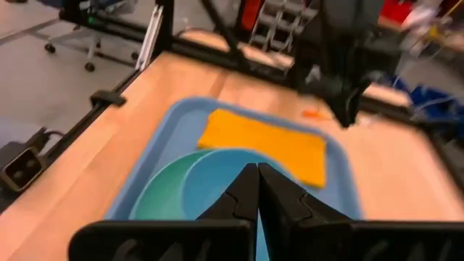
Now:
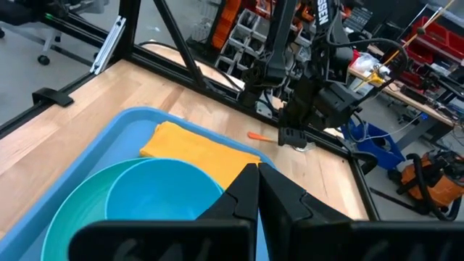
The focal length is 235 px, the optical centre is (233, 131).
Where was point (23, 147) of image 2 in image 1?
[91, 150]
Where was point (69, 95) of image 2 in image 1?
[122, 94]
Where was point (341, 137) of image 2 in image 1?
[410, 105]
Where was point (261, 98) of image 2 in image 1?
[312, 72]
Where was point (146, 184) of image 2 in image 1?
[213, 177]
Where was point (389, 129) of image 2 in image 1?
[453, 90]
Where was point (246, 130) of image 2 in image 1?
[300, 109]
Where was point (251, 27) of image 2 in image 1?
[281, 0]
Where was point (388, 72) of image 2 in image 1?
[449, 23]
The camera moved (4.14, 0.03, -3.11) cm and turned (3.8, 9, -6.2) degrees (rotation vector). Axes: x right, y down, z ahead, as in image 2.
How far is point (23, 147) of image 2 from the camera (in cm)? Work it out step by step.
Match in image 1: (91, 150)
Lens distortion: small
With the camera's turn undone = (91, 150) rotated by (-3.8, -9, 6.2) degrees = (31, 149)
Shift in x = 31 - 23 = 8 px, too small to triangulate
Estimated depth ≈ 35.1 cm
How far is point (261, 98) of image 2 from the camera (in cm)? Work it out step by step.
Match in image 1: (312, 72)
Lens distortion: small
With the camera's turn undone = (312, 72) rotated by (-3.8, -9, 6.2) degrees = (277, 97)
Shift in x = 277 - 261 = 16 px
Pixels from centre = 277 - 233 = 44 px
Depth = (focal length × move right - pixels from centre × move ahead) / shift = (235 × 4.14 - 44 × (-3.11)) / 16 = (972.9 - (-136.84)) / 16 = 1109.74 / 16 = 69.4 cm
